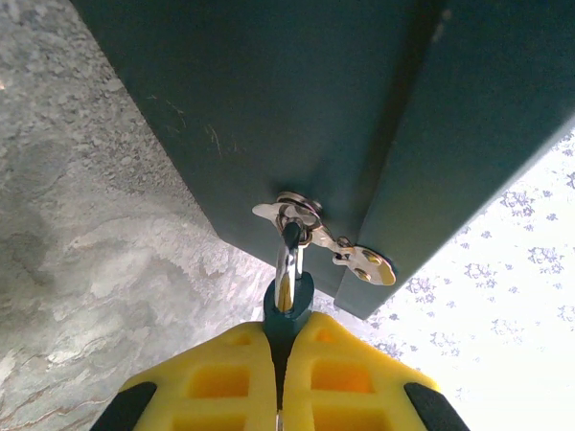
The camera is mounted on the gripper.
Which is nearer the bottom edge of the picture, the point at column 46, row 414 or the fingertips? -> The point at column 46, row 414 is nearer the bottom of the picture than the fingertips.
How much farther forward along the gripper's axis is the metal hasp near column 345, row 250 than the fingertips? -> Roughly 0.8 cm.
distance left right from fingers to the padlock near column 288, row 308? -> Maybe 0.2 cm right.
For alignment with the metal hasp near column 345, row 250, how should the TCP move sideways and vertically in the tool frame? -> 1.6 cm right and 2.2 cm up to line up with the metal hasp near column 345, row 250.
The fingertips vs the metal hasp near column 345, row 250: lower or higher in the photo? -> The fingertips are lower in the photo.
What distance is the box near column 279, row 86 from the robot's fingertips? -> 6.4 cm from the fingertips.
